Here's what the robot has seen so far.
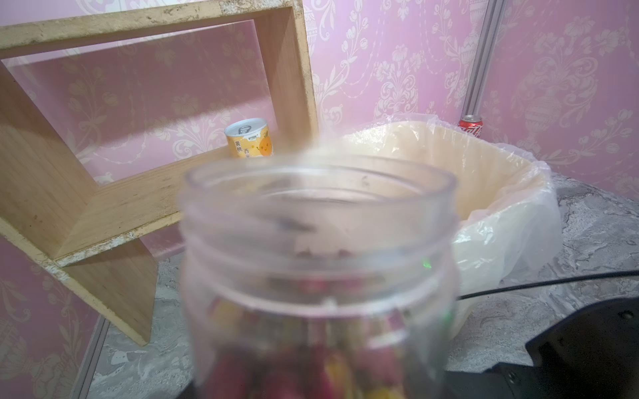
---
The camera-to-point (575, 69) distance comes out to 56.5 cm.
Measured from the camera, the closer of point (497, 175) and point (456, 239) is point (456, 239).
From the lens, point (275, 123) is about 56.1 cm away.
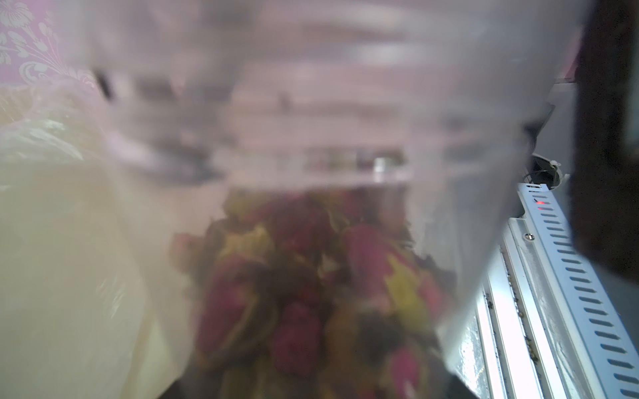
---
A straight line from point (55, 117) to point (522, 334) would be 39.8 cm long.
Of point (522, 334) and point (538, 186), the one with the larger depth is point (538, 186).
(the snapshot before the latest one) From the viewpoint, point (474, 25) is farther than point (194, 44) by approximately 24.0 cm.
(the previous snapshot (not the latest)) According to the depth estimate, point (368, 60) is 58.8 cm from the camera.
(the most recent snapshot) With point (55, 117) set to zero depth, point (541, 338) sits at 13.9 cm.
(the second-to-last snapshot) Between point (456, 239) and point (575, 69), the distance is 76.4 cm.
